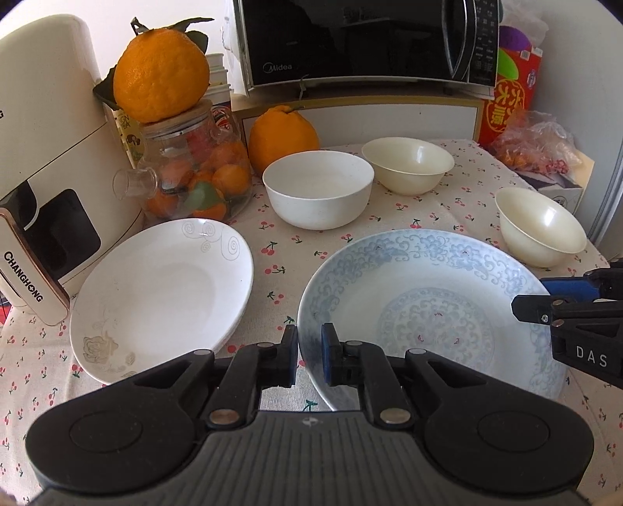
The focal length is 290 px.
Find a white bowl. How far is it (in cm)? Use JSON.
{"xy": [317, 187], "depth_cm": 31.2}
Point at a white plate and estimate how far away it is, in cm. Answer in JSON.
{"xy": [163, 288], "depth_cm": 23.5}
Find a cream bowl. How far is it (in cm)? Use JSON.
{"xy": [407, 164], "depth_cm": 35.0}
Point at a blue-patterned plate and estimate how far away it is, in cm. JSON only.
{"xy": [428, 311], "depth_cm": 19.0}
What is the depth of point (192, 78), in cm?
19.9
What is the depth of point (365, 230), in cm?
27.6
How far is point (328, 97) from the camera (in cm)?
40.9
